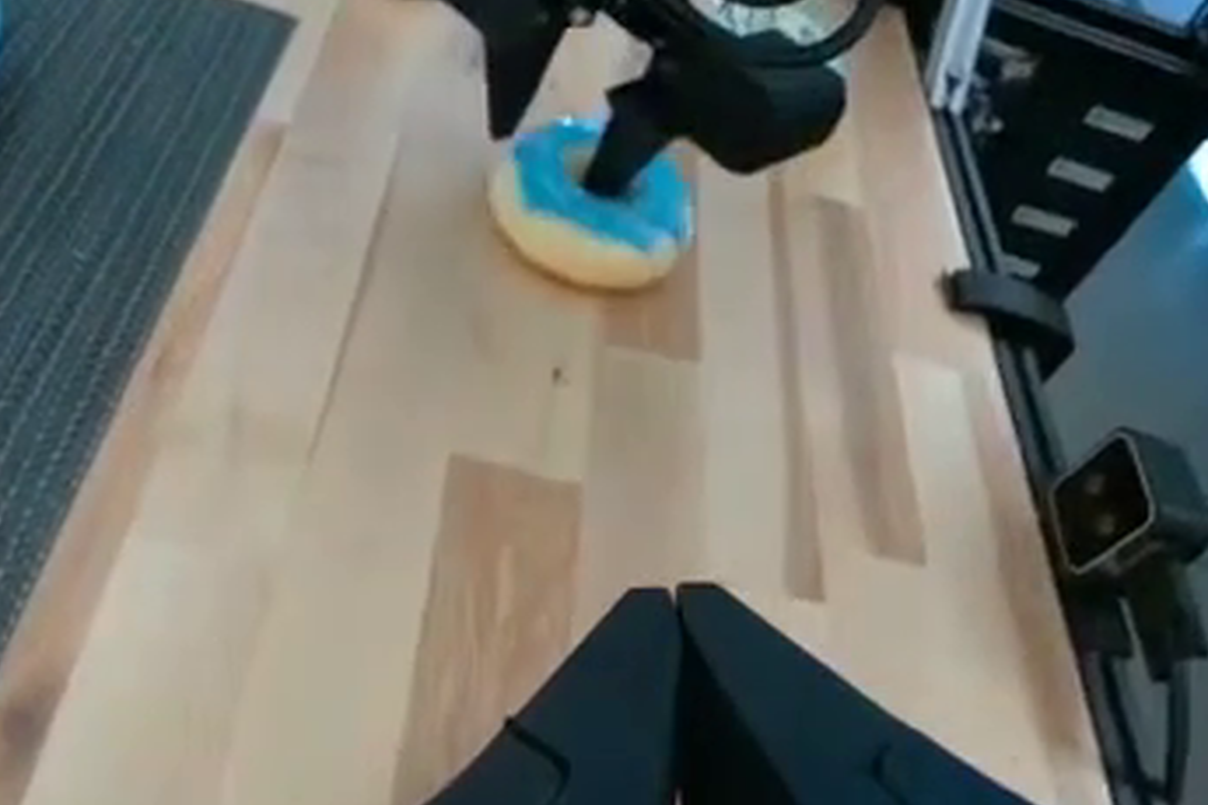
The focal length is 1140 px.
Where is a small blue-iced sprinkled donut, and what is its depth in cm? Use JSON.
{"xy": [607, 243], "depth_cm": 44.2}
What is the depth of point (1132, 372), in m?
2.087
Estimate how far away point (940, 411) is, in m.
0.474
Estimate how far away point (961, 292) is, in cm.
52.3
